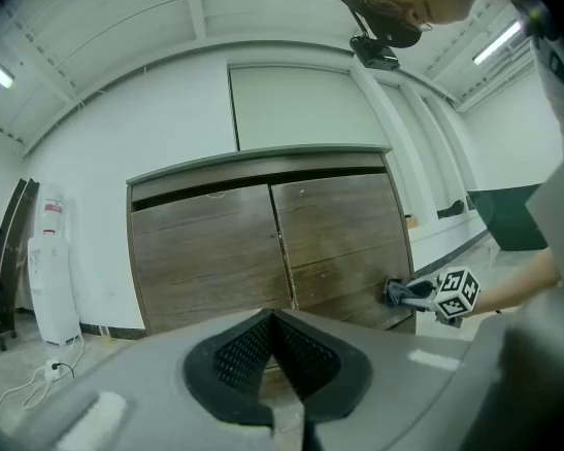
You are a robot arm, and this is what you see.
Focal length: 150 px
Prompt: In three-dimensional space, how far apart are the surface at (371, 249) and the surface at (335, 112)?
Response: ~152.6cm

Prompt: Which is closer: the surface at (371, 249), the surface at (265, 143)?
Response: the surface at (371, 249)

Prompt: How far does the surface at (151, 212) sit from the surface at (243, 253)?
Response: ~24.9cm

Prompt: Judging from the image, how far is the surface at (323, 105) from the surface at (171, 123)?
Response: ~134.5cm

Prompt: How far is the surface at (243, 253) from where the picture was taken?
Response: ~32.4cm

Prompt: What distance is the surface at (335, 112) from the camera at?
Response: ~131.6cm

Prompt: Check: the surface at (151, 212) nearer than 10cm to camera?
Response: no

